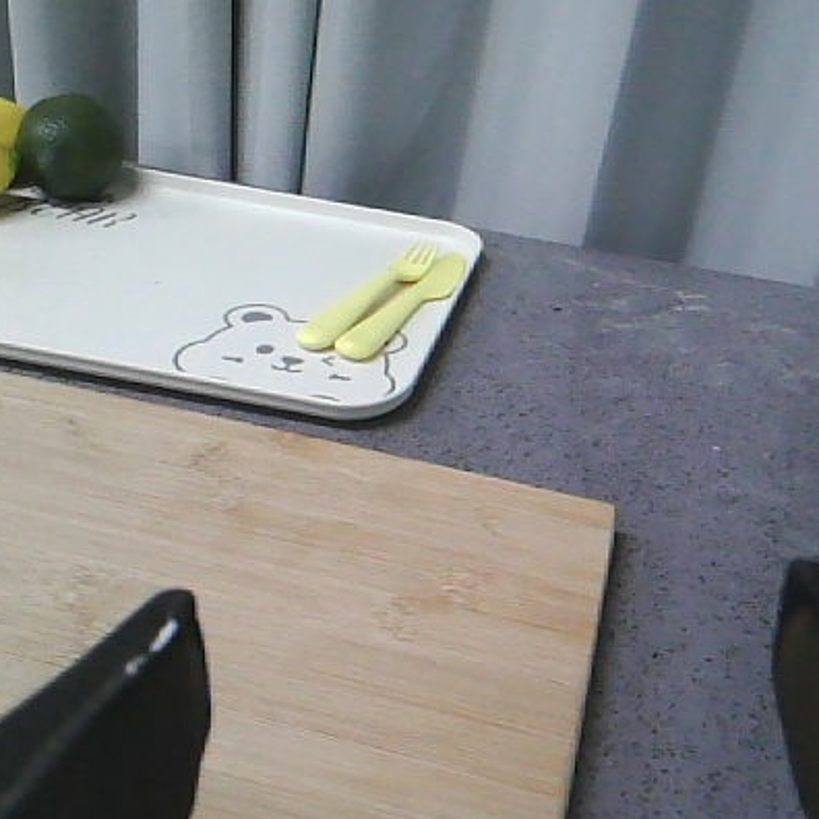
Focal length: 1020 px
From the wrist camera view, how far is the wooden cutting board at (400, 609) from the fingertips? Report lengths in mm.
251 millimeters
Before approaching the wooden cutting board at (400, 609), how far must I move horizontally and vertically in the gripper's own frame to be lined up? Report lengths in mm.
33 millimeters to the left, then 134 millimeters down
